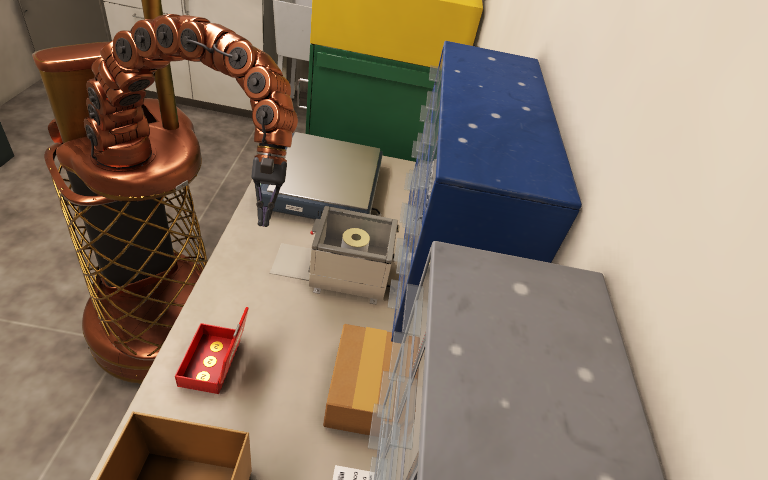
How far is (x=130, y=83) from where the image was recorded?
121.3 centimetres

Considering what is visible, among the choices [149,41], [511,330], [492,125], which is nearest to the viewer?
[511,330]

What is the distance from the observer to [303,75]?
12.657 feet

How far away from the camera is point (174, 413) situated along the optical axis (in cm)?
100.3

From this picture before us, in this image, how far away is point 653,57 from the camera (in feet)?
1.438

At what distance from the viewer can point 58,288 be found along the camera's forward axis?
2.245 meters

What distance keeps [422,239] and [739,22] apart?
350 millimetres

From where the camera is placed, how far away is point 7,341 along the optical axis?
2021 millimetres

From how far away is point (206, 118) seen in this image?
3.454 meters

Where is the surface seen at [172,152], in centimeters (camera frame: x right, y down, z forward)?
(-66.8, -27.6, 155.7)

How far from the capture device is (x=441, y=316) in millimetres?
384

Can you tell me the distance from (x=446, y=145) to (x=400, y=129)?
135.6 centimetres

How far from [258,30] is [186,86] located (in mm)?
695

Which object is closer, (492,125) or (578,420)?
(578,420)

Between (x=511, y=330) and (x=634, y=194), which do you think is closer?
(x=511, y=330)

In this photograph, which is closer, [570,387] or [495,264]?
[570,387]

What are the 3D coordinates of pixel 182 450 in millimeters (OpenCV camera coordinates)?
(-371, 388, 909)

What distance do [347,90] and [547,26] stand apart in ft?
3.597

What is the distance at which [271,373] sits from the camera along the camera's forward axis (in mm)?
1101

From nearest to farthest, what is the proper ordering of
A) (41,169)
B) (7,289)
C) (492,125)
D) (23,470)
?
(492,125)
(23,470)
(7,289)
(41,169)

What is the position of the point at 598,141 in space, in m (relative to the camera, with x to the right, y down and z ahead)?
(0.227, -0.104, 0.521)

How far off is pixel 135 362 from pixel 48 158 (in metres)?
0.787

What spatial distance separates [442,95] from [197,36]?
0.669 metres
